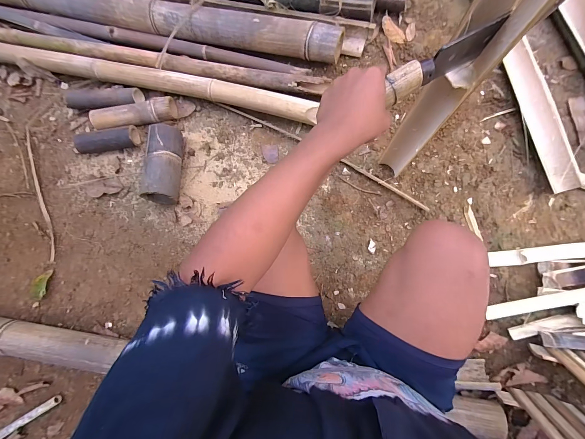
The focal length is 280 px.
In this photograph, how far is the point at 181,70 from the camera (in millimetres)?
850

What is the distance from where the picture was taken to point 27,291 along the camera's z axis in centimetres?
85.6

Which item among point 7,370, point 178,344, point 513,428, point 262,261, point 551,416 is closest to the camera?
point 178,344

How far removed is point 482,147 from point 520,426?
743mm

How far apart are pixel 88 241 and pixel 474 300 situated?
1.028 metres

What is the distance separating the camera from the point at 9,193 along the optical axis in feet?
3.009

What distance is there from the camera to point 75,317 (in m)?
0.859

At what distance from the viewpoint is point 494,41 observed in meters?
0.361

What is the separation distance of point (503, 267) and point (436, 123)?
18.63 inches

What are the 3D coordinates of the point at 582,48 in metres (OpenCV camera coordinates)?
(0.808, -0.476, 0.766)

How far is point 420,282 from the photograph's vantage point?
0.394 metres

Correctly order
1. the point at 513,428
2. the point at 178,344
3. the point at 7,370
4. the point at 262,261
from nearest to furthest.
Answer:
the point at 178,344, the point at 262,261, the point at 513,428, the point at 7,370

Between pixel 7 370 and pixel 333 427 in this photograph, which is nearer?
pixel 333 427

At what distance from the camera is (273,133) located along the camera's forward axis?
871mm

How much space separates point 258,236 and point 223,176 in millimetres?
621

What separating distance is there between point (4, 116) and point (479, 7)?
137.7 cm

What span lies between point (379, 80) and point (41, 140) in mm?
1116

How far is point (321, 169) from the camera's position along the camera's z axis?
11.99 inches

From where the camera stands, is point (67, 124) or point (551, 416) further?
point (67, 124)

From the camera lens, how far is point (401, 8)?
0.849 metres

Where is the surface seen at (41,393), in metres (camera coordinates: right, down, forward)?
(-0.736, 0.509, 0.821)

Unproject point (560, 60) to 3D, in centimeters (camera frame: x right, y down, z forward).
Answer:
(78.2, -46.3, 80.2)

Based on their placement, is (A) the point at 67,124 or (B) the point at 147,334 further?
(A) the point at 67,124
